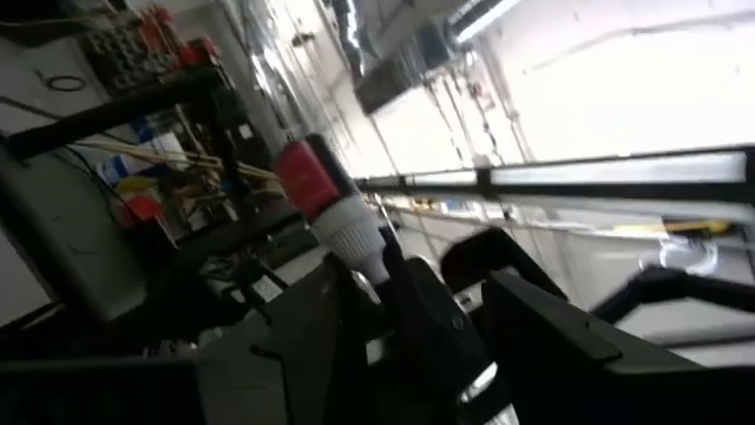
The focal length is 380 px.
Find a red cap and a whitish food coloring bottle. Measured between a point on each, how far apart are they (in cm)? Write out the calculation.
Red cap: at (309, 177), depth ≈ 10.9 cm
Whitish food coloring bottle: at (352, 241), depth ≈ 10.9 cm
Difference across the image ≈ 2.2 cm
Depth difference = 10.9 - 10.9 = 0.0 cm
Straight-line distance = √(difference across the image² + depth difference²) = √(2.2² + 0.0²) = 2.2 cm
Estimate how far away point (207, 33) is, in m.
4.922
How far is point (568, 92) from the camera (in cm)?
192.8
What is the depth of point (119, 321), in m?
0.430
